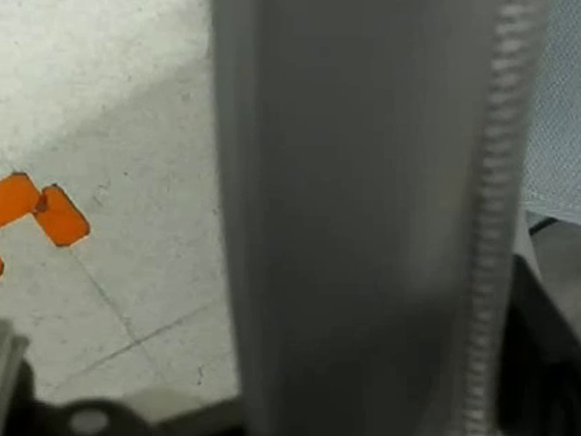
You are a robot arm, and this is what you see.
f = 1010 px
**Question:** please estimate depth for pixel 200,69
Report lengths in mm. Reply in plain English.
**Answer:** About 1088 mm.

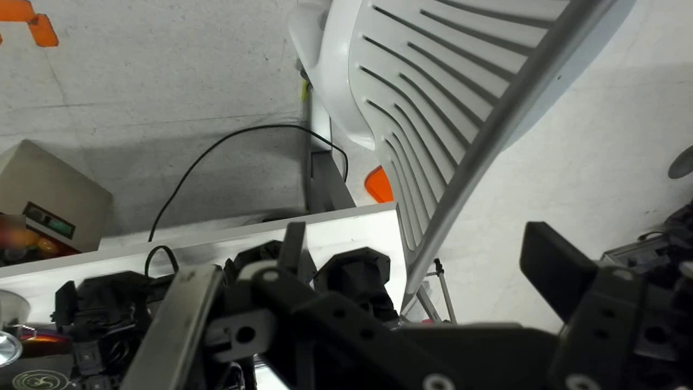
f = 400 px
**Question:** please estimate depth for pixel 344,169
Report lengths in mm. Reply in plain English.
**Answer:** About 1415 mm.

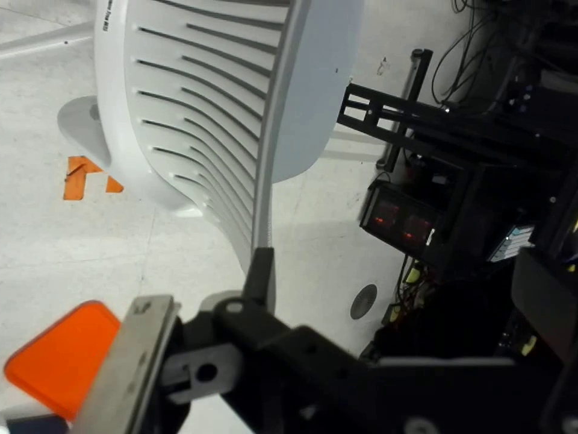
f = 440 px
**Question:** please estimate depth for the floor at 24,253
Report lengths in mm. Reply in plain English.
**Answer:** About 1172 mm.

